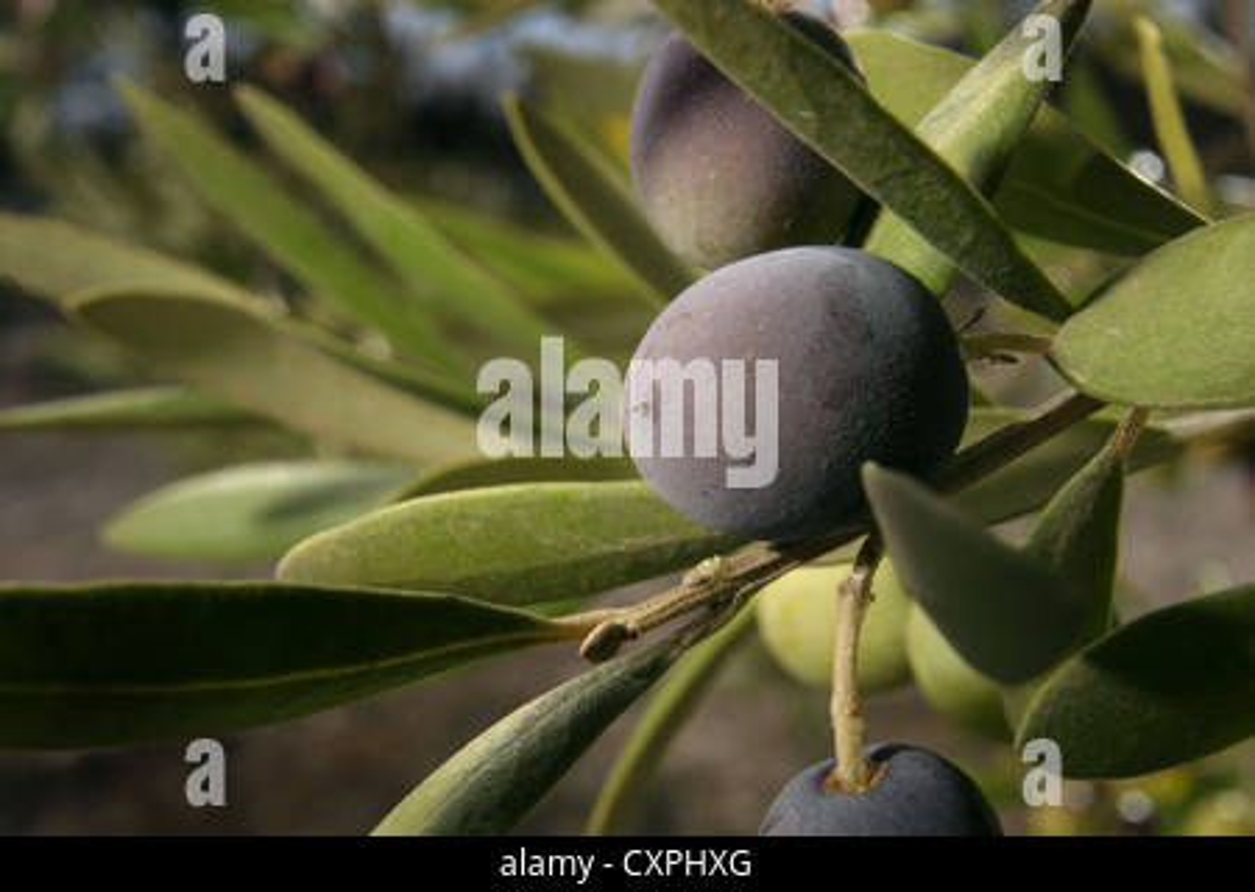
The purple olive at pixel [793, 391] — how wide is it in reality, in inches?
About 0.7 in
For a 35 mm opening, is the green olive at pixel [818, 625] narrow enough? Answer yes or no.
Yes
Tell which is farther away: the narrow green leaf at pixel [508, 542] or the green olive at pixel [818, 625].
The green olive
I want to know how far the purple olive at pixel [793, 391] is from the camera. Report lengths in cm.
About 11.3 cm
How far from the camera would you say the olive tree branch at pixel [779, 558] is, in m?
About 0.127 m
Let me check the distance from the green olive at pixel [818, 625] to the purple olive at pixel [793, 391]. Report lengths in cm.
About 7.5 cm
